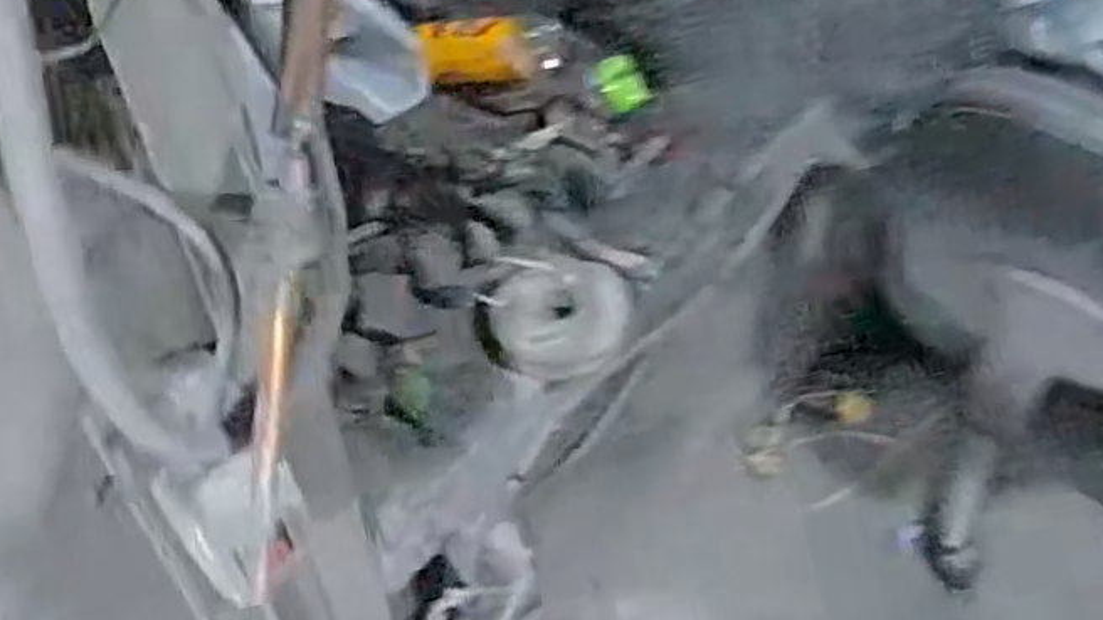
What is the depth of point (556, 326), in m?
0.90
